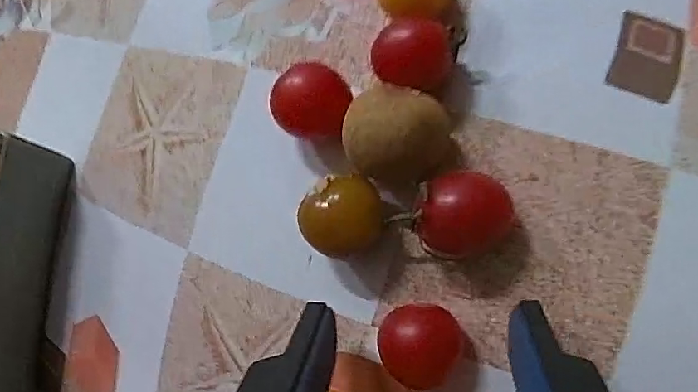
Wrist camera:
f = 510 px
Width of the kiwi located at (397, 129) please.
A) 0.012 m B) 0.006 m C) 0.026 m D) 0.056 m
C)

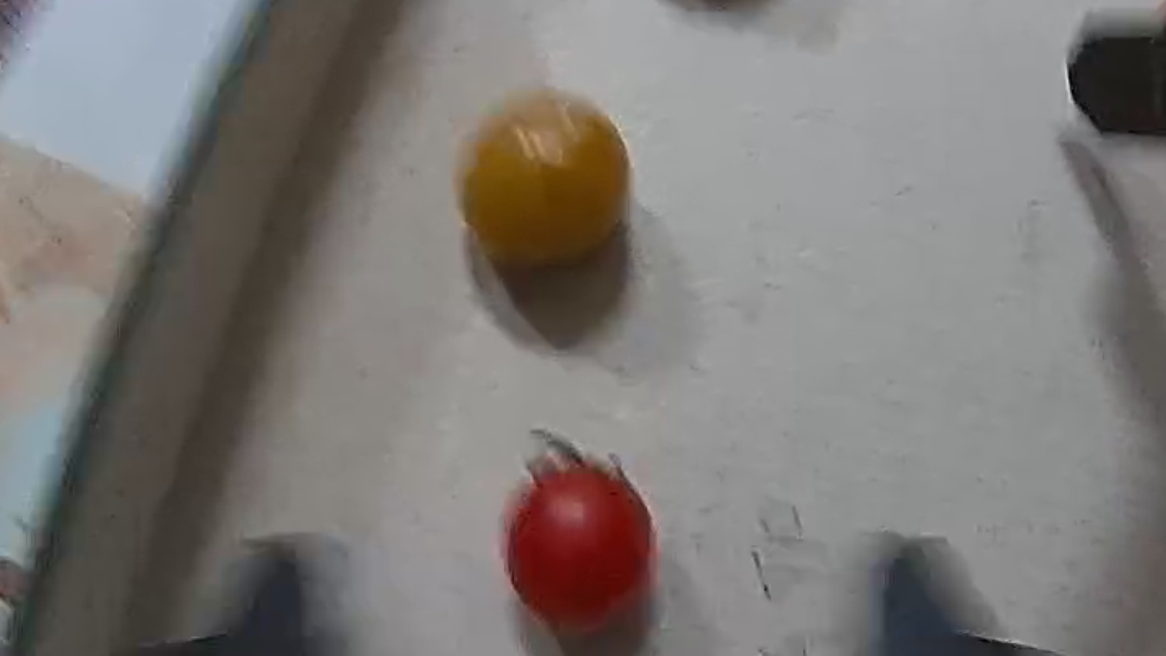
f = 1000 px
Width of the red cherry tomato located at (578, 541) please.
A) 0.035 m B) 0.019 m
B)

